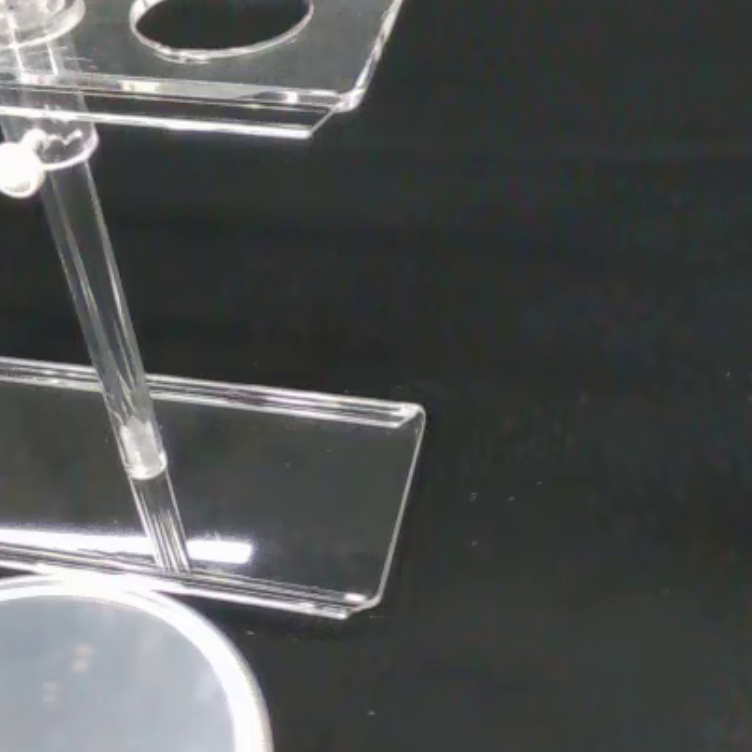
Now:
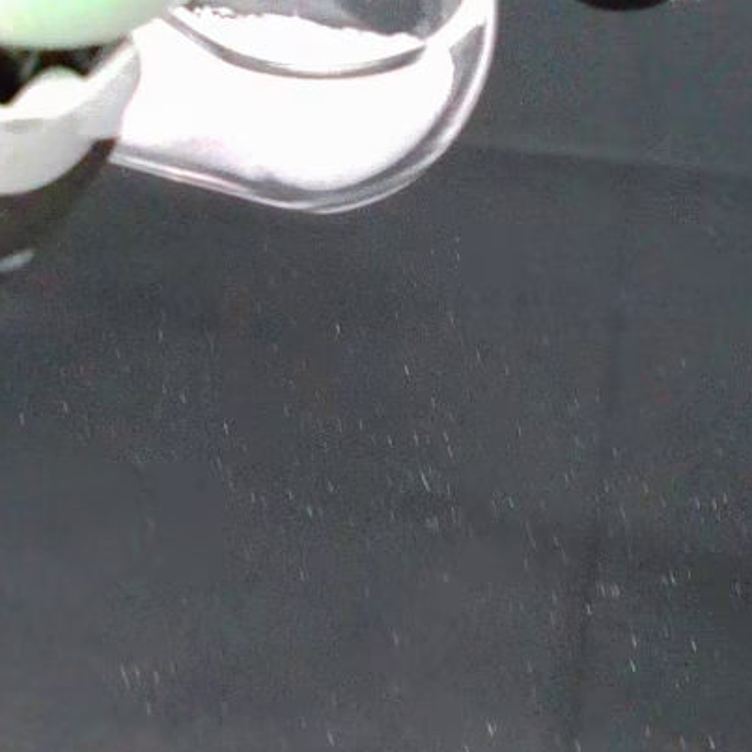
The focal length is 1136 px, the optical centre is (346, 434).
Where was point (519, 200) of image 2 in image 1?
out of view
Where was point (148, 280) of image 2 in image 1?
[556, 343]
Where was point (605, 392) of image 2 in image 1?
out of view
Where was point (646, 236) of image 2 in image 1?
out of view
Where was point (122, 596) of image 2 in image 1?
[699, 665]
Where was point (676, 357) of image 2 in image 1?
out of view
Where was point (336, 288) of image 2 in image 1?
[724, 331]
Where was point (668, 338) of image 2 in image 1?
out of view
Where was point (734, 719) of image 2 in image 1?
out of view
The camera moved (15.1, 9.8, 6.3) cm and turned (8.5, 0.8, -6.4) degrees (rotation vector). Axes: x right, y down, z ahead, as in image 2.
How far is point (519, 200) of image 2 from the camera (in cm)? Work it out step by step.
Match in image 1: out of view, so can't triangulate
Depth ~ 46.7 cm
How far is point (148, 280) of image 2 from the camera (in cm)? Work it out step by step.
Match in image 1: (556, 343)
Lens distortion: small
With the camera's turn undone = (556, 343) rotated by (-8.5, -0.8, 6.4) degrees = (539, 535)
Shift in x = 539 - 148 = 391 px
Pixels from centre = 539 - 346 = 193 px
Depth = (focal length * move right - pixels from centre * move ahead) / shift = (1136 * 15.1 - 193 * 6.3) / 391 = (17153.6 - 1215.9) / 391 = 15937.7 / 391 = 40.8 cm
